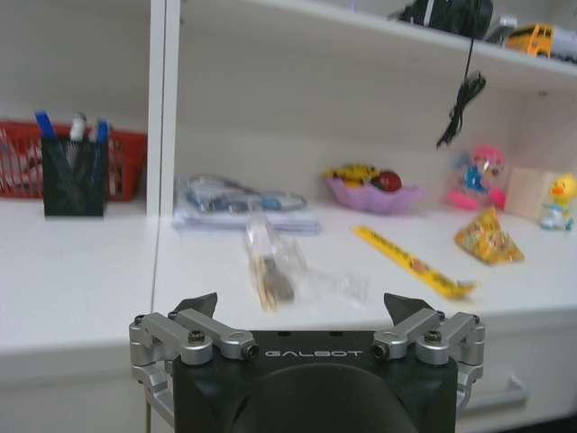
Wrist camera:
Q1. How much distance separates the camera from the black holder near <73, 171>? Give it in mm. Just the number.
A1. 481

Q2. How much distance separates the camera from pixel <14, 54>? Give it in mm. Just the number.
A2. 621

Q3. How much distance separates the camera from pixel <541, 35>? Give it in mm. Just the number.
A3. 748

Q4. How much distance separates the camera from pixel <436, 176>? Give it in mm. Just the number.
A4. 965

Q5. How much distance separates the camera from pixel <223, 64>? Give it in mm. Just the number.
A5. 728

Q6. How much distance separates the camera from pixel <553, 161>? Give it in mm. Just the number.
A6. 924

